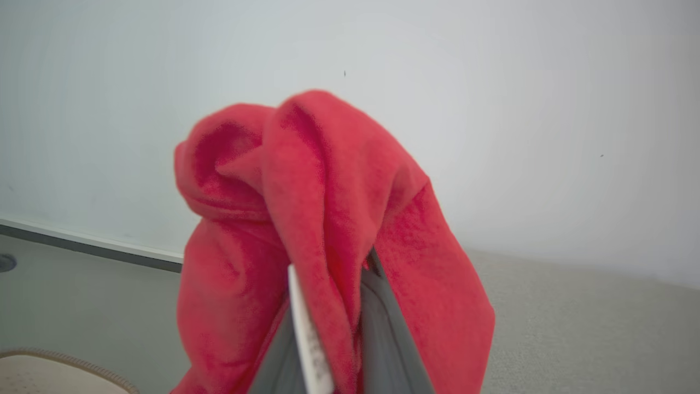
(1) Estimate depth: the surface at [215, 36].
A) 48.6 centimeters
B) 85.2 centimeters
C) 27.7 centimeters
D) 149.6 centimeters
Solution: A) 48.6 centimeters
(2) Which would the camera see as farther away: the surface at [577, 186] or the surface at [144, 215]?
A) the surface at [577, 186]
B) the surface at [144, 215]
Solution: B) the surface at [144, 215]
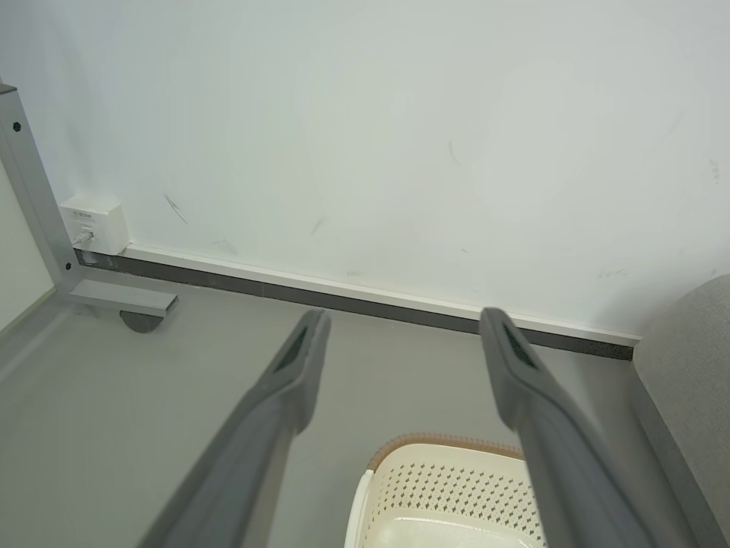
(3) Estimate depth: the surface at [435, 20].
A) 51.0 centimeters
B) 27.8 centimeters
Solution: A) 51.0 centimeters
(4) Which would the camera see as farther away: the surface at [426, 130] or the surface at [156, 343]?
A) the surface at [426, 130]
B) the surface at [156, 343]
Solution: B) the surface at [156, 343]
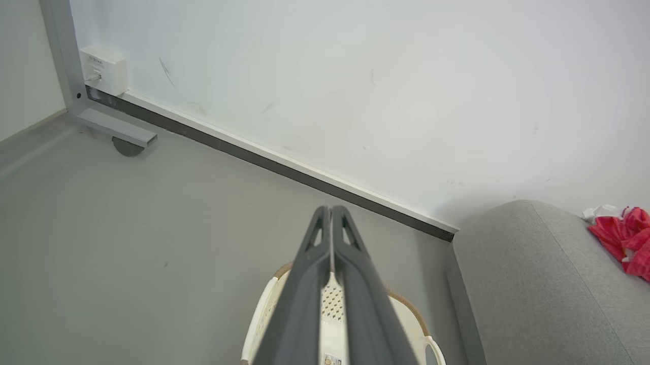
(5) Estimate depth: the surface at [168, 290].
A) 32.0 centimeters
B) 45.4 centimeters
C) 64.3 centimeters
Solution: B) 45.4 centimeters
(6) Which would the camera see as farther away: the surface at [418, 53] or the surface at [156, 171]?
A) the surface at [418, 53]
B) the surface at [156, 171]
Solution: B) the surface at [156, 171]
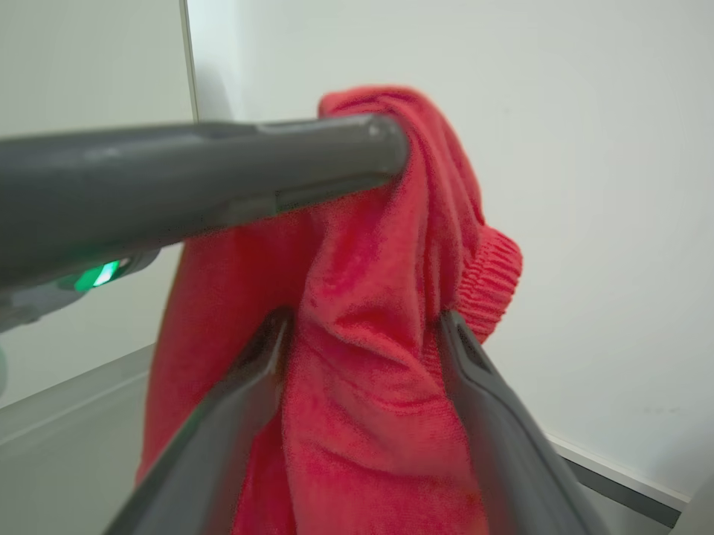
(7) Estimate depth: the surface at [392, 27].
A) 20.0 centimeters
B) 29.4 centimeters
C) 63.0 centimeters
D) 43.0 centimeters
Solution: C) 63.0 centimeters
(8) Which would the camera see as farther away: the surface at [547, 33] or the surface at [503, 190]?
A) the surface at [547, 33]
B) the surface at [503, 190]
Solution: B) the surface at [503, 190]
